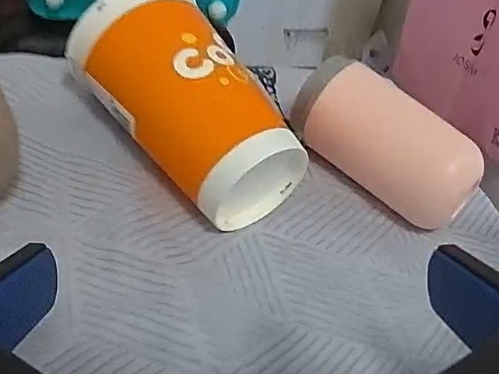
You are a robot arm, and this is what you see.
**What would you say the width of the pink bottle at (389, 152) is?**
My estimate is 0.059 m.

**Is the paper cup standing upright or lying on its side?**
Lying on its side

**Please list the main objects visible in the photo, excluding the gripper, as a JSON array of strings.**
["orange and white paper cup", "light pink cylindrical container", "pink object with dark printing", "teal object", "grey patterned cloth surface"]

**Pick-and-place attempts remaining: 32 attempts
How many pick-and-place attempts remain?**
32 attempts

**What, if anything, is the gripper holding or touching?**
Nothing

